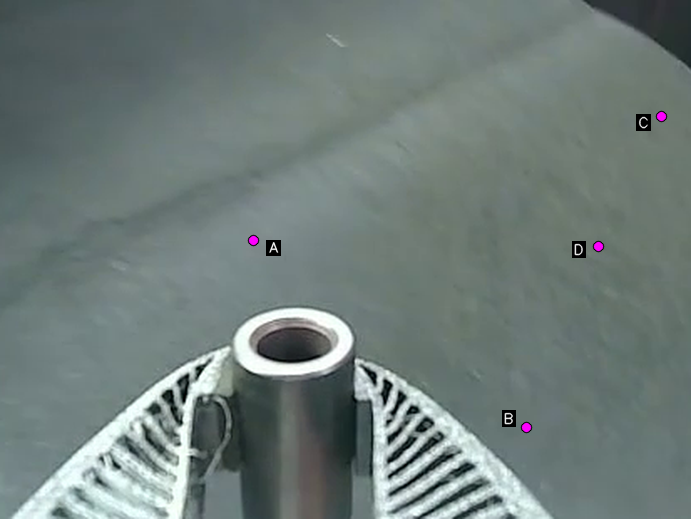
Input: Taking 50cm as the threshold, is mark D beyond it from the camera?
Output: No.
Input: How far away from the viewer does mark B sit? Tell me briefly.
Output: 27.1cm or so.
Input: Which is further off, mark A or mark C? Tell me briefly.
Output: That's mark C.
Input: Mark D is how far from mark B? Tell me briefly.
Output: 10.7cm or so.
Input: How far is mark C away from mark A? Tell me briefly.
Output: 24.5cm
